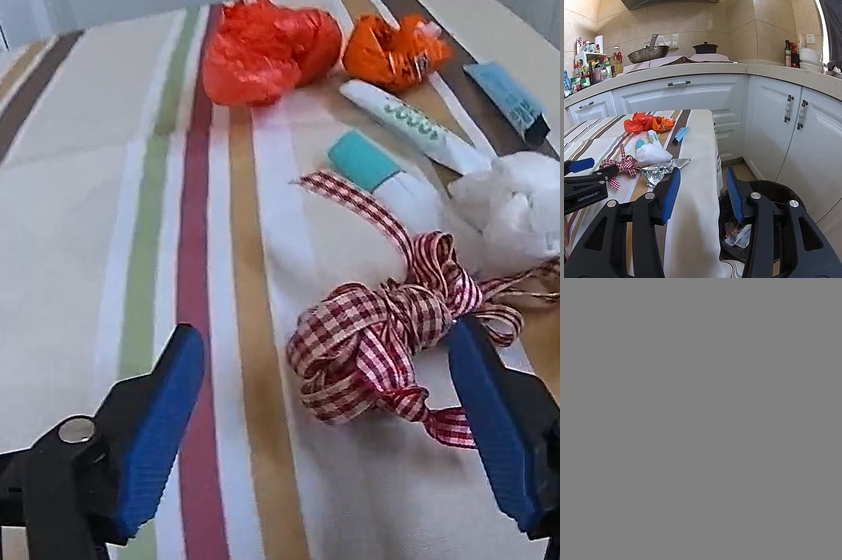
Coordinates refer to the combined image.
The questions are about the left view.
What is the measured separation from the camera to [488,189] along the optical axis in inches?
5.58

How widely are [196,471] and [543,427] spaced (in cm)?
9.2

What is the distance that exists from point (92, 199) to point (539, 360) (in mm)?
191

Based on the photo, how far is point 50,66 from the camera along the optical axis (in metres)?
0.33

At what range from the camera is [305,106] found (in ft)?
0.78

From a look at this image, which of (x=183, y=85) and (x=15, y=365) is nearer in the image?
(x=15, y=365)

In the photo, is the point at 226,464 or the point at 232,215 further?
the point at 232,215

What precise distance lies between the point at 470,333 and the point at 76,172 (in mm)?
199

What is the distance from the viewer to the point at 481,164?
0.610 ft

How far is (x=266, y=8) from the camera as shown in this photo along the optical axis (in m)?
0.23

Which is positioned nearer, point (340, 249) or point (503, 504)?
point (503, 504)

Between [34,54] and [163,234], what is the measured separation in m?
0.29

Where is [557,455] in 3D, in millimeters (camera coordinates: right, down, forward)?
(46, 32, 71)

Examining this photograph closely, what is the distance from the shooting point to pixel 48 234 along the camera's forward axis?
19.9 cm

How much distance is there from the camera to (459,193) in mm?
154

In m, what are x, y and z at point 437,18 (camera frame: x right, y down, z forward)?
(0.113, -0.188, 0.305)

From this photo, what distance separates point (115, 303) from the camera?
172mm
